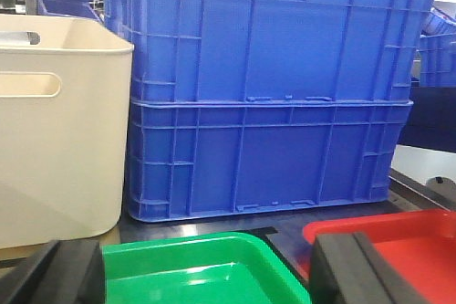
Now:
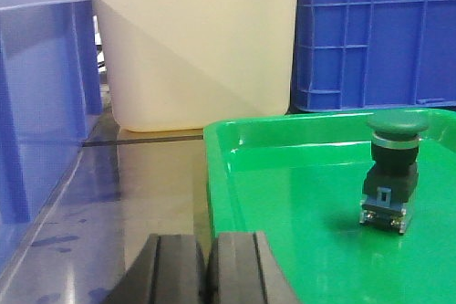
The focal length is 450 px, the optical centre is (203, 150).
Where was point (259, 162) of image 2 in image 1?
out of view
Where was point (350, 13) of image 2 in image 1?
[178, 135]
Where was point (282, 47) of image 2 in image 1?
[112, 168]
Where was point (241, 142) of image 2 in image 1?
hidden
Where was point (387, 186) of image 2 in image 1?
out of view
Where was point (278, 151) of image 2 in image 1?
hidden
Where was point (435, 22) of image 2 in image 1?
[251, 143]
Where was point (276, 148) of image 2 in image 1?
hidden
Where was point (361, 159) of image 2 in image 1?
[180, 298]
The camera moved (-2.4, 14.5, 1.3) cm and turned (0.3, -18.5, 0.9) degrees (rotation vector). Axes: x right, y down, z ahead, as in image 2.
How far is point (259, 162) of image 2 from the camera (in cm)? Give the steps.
Same point in image 1: out of view, so can't triangulate
Depth ≈ 43.9 cm
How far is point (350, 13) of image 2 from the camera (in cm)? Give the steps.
Same point in image 1: (178, 135)
Lens distortion: small
With the camera's turn undone = (178, 135) rotated by (-0.3, 18.5, -0.9) degrees = (326, 136)
Parallax in y = 136 - 13 = 123 px
Pixels from centre = 136 - 150 = -14 px
Depth = (focal length · move down - pixels from centre · move ahead) / parallax = (450 · 14.5 - (-14) · 1.3) / 123 = (6525 - (-18.2)) / 123 = 6543.2 / 123 = 53.2 cm
